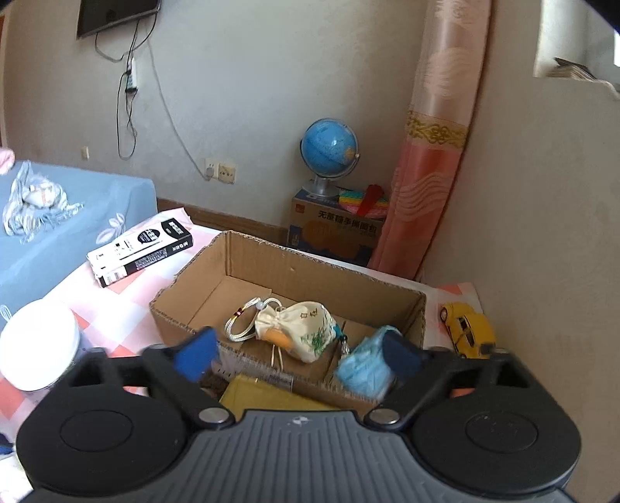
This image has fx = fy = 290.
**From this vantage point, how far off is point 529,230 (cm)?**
Roughly 28.8 centimeters.

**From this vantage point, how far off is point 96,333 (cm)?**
Roughly 26.4 centimeters.

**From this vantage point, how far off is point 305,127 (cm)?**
Roughly 107.6 centimeters.

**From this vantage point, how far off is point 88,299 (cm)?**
Roughly 29.9 centimeters.

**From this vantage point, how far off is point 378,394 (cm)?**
Roughly 22.0 centimeters.

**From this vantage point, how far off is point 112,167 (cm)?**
Roughly 145.3 centimeters.

